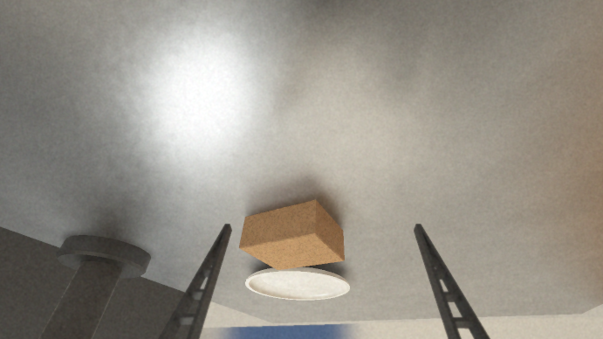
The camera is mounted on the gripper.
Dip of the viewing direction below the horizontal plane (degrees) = 39
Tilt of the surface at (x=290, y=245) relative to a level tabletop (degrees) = 0
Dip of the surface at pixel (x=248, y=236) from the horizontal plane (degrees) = 90
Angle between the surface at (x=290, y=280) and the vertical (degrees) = 90
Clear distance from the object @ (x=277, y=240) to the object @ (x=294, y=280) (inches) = 2.3
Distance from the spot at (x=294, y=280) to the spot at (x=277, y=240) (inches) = 8.3
